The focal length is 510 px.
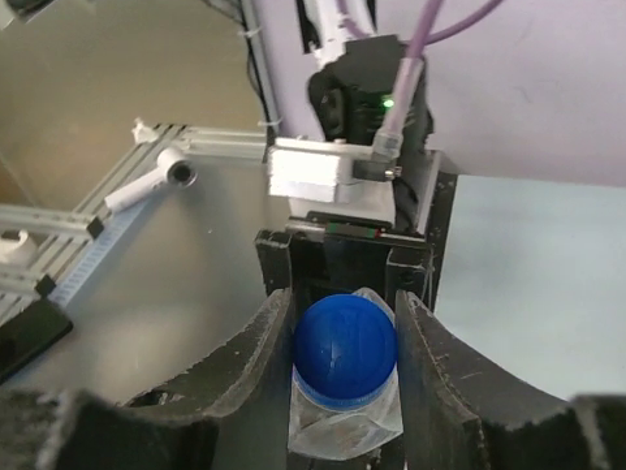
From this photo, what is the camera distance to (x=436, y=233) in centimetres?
72.9

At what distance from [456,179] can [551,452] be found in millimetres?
815

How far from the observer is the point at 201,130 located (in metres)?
1.020

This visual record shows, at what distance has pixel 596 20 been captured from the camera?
64.5 cm

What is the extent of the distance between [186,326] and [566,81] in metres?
0.634

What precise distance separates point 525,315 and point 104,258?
0.611m

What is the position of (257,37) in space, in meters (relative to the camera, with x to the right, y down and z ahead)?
(-0.087, -0.311, 0.811)

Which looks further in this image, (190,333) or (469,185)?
(469,185)

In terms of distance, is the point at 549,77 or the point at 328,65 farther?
the point at 549,77

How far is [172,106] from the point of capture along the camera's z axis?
1.035 meters

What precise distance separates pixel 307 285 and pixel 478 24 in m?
0.555

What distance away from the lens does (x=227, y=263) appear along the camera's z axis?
2.464 feet

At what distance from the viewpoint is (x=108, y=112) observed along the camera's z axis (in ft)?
3.727

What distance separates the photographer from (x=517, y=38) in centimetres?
69.5

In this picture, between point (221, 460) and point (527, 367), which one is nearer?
point (221, 460)

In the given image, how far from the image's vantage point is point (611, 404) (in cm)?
3.2

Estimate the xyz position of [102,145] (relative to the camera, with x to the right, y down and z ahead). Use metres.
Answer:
(-0.496, -0.212, 1.241)

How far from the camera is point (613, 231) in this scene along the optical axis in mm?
676

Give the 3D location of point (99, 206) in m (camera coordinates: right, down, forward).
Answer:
(-0.357, -0.048, 0.882)

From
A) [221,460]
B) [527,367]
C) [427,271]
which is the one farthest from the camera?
[527,367]

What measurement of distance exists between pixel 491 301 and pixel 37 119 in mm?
1176

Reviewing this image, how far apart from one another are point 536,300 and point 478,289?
73 mm

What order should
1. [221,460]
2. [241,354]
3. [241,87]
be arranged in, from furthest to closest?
[241,87]
[241,354]
[221,460]
